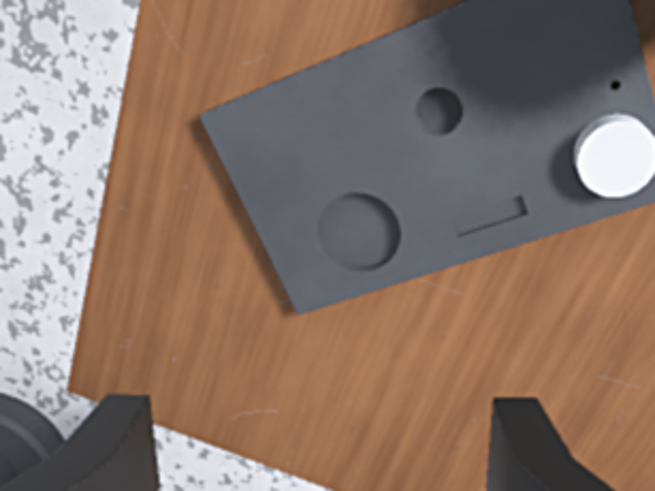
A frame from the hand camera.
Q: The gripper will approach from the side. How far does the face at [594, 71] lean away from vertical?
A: 90 degrees
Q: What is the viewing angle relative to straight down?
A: 25 degrees
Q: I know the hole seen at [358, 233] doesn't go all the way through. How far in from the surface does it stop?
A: 0.8 cm
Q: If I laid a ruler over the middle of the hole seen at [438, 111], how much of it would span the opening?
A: 2.1 cm
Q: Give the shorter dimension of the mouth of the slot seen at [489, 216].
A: 1.0 cm
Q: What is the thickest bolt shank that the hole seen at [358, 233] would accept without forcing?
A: 4.1 cm
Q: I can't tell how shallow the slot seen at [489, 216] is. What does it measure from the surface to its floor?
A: 0.4 cm
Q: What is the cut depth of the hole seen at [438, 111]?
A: 1.0 cm
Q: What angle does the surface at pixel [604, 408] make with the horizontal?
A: 0 degrees
